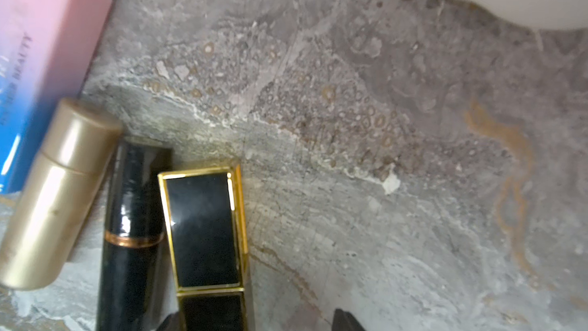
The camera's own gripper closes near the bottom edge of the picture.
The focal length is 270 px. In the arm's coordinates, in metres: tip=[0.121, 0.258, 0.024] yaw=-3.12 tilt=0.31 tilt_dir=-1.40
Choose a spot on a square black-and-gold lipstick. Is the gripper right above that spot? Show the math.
Square black-and-gold lipstick: pixel (205, 230)
Spot straight below the gripper: (265, 300)
Gap right in the picture ≈ -0.018 m
Gap up in the picture ≈ 0.036 m
Picture right, in the arm's axes = (cos(yaw), sin(yaw)) = (cos(-3.12), sin(-3.12)) = (-1.000, -0.022)
Picture up, in the arm's axes = (-sin(yaw), cos(yaw)) = (0.022, -1.000)
Move = gap right × picture right + gap up × picture up = -0.018 × (-1.000, -0.022) + 0.036 × (0.022, -1.000) = (0.019, -0.036) m
Goal = tip + move = (0.121, 0.258) + (0.019, -0.036) = (0.140, 0.222) m
Distance to move = √(0.019² + (-0.036)²) = 0.041 m
Lined up (within 0.02 m)? 0.041 ≥ 0.02, so no
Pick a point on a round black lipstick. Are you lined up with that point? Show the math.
Round black lipstick: pixel (132, 247)
Spot straight below the gripper: (265, 300)
Gap right in the picture ≈ -0.045 m
Gap up in the picture ≈ 0.029 m
Picture right, in the arm's axes = (cos(yaw), sin(yaw)) = (cos(-3.12), sin(-3.12)) = (-1.000, -0.022)
Picture up, in the arm's axes = (-sin(yaw), cos(yaw)) = (0.022, -1.000)
Move = gap right × picture right + gap up × picture up = -0.045 × (-1.000, -0.022) + 0.029 × (0.022, -1.000) = (0.046, -0.028) m
Goal = tip + move = (0.121, 0.258) + (0.046, -0.028) = (0.167, 0.230) m
Distance to move = √(0.046² + (-0.028)²) = 0.054 m
Lined up (within 0.02 m)? 0.054 ≥ 0.02, so no
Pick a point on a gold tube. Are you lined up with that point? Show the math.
Gold tube: pixel (57, 194)
Spot straight below the gripper: (265, 300)
Gap right in the picture ≈ -0.070 m
Gap up in the picture ≈ 0.046 m
Picture right, in the arm's axes = (cos(yaw), sin(yaw)) = (cos(-3.12), sin(-3.12)) = (-1.000, -0.022)
Picture up, in the arm's axes = (-sin(yaw), cos(yaw)) = (0.022, -1.000)
Move = gap right × picture right + gap up × picture up = -0.070 × (-1.000, -0.022) + 0.046 × (0.022, -1.000) = (0.071, -0.044) m
Goal = tip + move = (0.121, 0.258) + (0.071, -0.044) = (0.192, 0.214) m
Distance to move = √(0.071² + (-0.044)²) = 0.084 m
Lined up (within 0.02 m)? 0.084 ≥ 0.02, so no
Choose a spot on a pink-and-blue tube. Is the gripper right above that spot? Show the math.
Pink-and-blue tube: pixel (30, 65)
Spot straight below the gripper: (265, 300)
Gap right in the picture ≈ -0.070 m
Gap up in the picture ≈ 0.083 m
Picture right, in the arm's axes = (cos(yaw), sin(yaw)) = (cos(-3.12), sin(-3.12)) = (-1.000, -0.022)
Picture up, in the arm's axes = (-sin(yaw), cos(yaw)) = (0.022, -1.000)
Move = gap right × picture right + gap up × picture up = -0.070 × (-1.000, -0.022) + 0.083 × (0.022, -1.000) = (0.072, -0.081) m
Goal = tip + move = (0.121, 0.258) + (0.072, -0.081) = (0.193, 0.177) m
Distance to move = √(0.072² + (-0.081)²) = 0.108 m
Lined up (within 0.02 m)? 0.108 ≥ 0.02, so no
